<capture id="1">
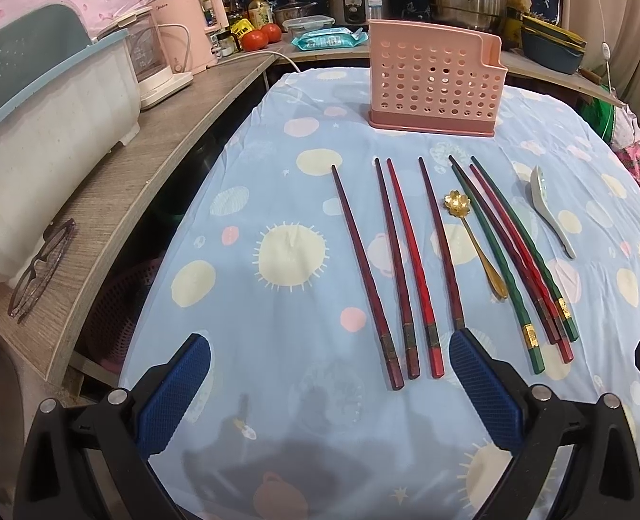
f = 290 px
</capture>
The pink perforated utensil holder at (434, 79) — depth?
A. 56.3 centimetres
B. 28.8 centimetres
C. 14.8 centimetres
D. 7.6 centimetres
B
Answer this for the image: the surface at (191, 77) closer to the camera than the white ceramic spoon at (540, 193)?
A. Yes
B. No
B
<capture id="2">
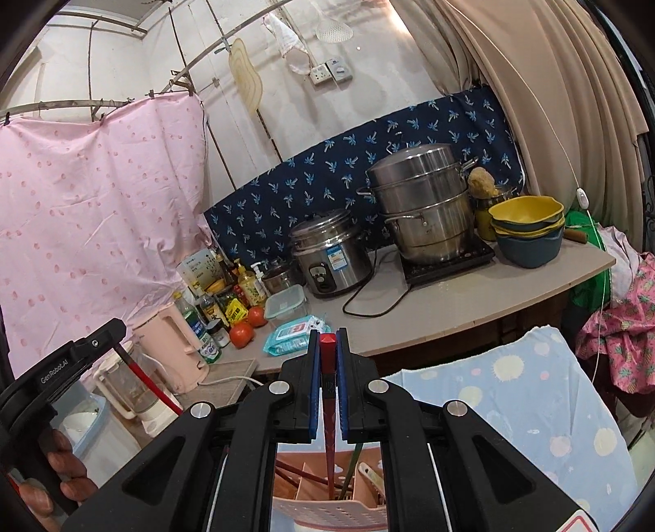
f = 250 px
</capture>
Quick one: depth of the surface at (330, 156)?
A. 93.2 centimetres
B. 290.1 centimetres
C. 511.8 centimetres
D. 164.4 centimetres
A
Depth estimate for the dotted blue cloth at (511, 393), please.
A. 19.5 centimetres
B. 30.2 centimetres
B
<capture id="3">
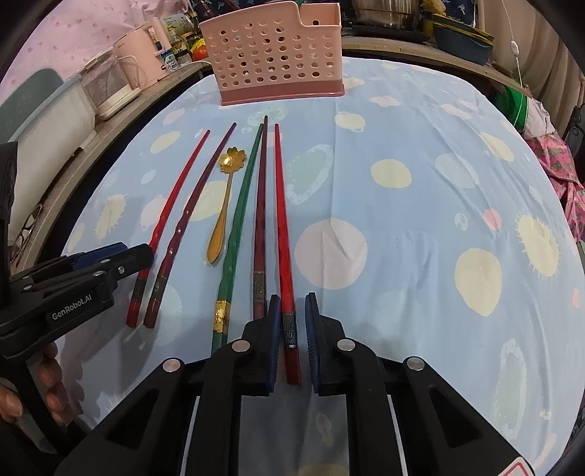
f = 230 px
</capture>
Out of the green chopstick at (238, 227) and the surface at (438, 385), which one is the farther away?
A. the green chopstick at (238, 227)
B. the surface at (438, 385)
A
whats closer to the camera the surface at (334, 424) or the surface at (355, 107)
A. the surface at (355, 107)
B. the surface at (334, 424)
B
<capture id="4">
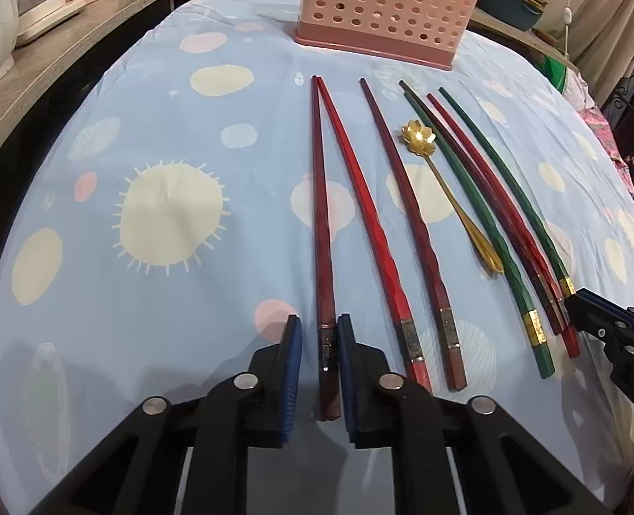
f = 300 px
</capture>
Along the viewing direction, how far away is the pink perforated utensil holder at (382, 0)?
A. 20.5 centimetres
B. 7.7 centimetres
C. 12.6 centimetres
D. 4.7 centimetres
A
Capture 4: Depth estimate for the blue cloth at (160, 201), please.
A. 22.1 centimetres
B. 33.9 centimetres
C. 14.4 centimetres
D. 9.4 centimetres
C
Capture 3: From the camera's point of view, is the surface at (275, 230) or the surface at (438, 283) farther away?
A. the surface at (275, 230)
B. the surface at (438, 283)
A
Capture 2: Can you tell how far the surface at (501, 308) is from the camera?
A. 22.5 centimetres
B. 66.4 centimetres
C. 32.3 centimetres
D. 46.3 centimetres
D
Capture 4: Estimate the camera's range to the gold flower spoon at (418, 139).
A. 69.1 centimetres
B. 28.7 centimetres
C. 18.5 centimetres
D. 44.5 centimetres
C
